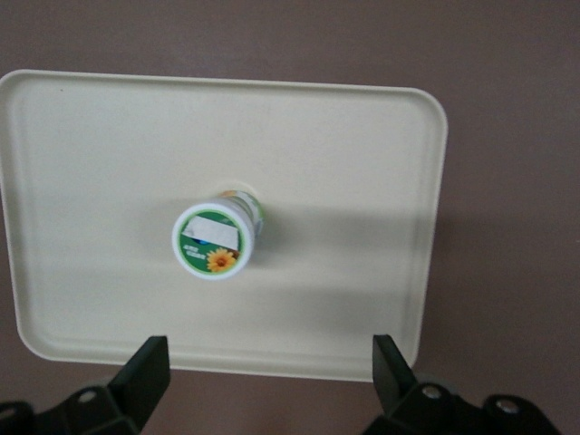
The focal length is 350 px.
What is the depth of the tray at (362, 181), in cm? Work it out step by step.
Actual span ~ 27.4 cm
Opposite edges: (210, 371), (225, 80)
Span in the image = sqrt((225 - 210)**2 + (371 - 80)**2) = 291 px
Depth = focal length * actual span / span in the image = 350 * 27.4 / 291 = 33.0 cm
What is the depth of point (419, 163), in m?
0.301
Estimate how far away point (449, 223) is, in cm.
31.3
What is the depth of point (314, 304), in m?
0.331
